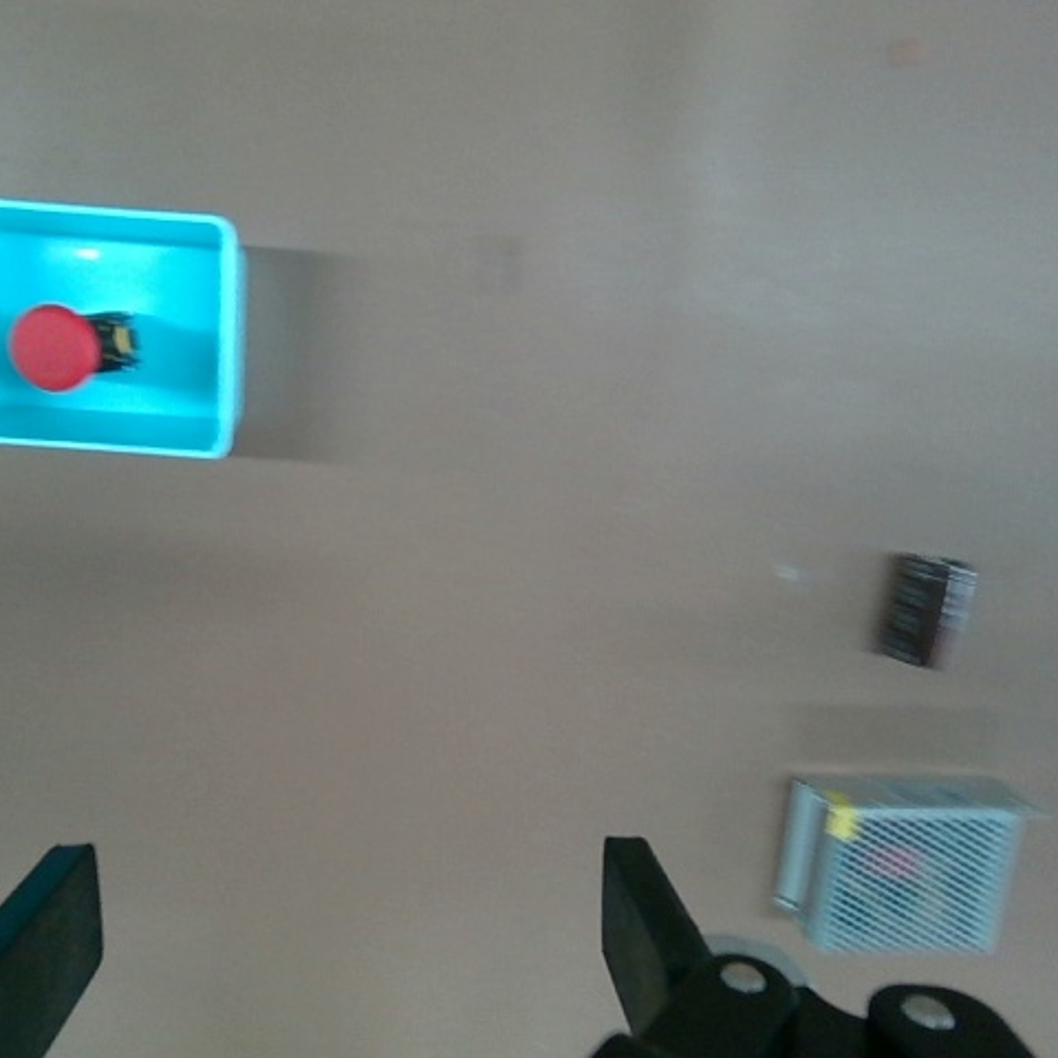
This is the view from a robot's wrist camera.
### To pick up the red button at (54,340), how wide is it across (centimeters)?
3.7

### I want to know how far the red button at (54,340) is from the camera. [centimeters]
38.1

